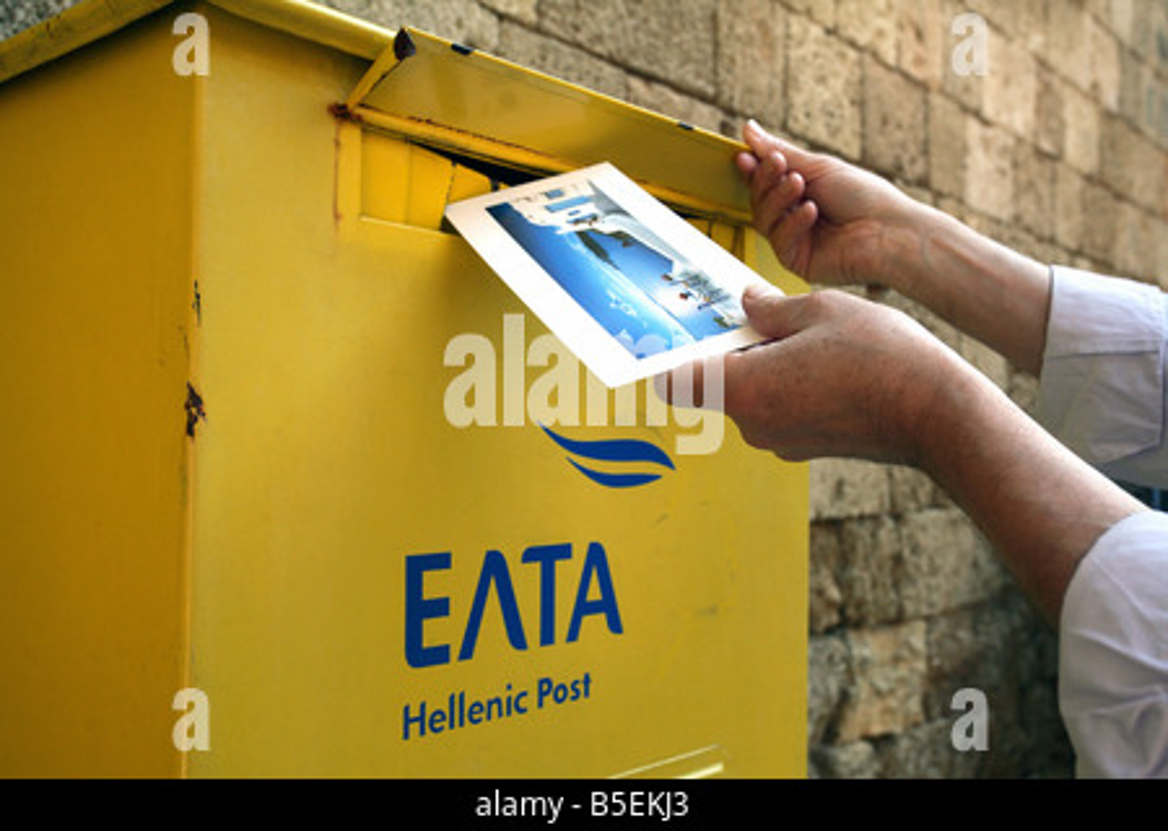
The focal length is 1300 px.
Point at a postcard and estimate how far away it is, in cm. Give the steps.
Position in the image: (611, 271)
Endpoints: (455, 203), (759, 341)
Apparent size = sqrt((759 - 455)**2 + (341 - 203)**2) = 334 px
True size ~ 17.1 cm
Distance = focal length * true size / apparent size = 1300 * 17.1 / 334 = 66.6 cm
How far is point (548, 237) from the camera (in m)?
0.664
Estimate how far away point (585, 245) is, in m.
0.676
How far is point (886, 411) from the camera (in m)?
0.673
